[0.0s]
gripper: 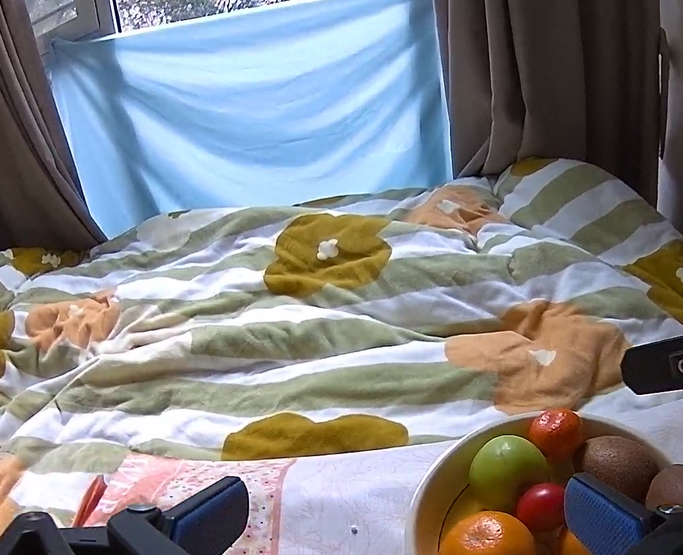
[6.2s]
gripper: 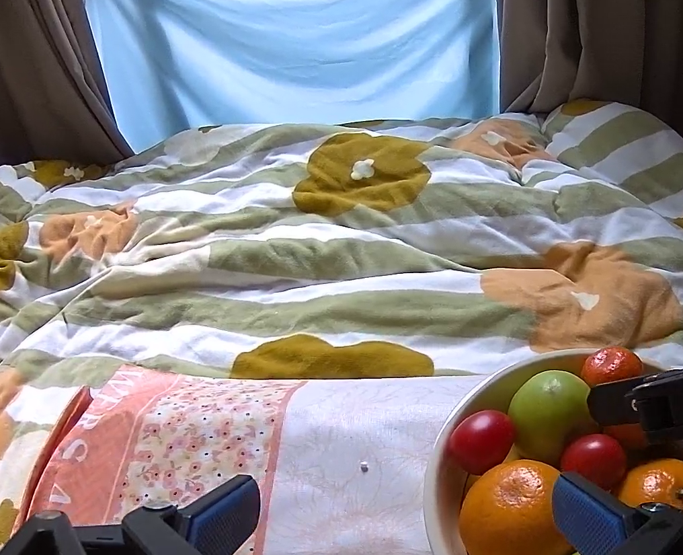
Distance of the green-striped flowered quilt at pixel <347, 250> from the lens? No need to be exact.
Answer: In camera coordinates, the green-striped flowered quilt at pixel <347, 250> has a depth of 31 inches.
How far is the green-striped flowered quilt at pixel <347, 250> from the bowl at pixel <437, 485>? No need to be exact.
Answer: Straight-line distance, the green-striped flowered quilt at pixel <347, 250> to the bowl at pixel <437, 485>: 22 inches.
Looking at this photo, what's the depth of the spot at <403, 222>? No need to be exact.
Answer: From the viewpoint of this photo, the spot at <403, 222> is 32 inches away.
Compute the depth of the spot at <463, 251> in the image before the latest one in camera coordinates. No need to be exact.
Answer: Looking through the camera, the spot at <463, 251> in the image before the latest one is about 35 inches away.
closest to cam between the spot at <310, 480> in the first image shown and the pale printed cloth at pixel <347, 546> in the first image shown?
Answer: The nearer to the camera, of the spot at <310, 480> in the first image shown and the pale printed cloth at pixel <347, 546> in the first image shown, is the pale printed cloth at pixel <347, 546> in the first image shown.
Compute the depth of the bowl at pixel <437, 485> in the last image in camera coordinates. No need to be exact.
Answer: From where the picture was taken, the bowl at pixel <437, 485> in the last image is about 9 inches away.
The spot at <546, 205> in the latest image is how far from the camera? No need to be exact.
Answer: From where the picture was taken, the spot at <546, 205> in the latest image is about 30 inches away.
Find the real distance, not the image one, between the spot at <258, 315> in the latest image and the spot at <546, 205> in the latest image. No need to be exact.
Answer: distance from the spot at <258, 315> in the latest image to the spot at <546, 205> in the latest image is roughly 19 inches
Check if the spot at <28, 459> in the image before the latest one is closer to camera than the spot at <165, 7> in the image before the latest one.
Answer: Yep
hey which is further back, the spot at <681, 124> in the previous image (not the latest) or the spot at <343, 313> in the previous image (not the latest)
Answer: For the spot at <681, 124> in the previous image (not the latest) versus the spot at <343, 313> in the previous image (not the latest), the deeper object is the spot at <681, 124> in the previous image (not the latest).
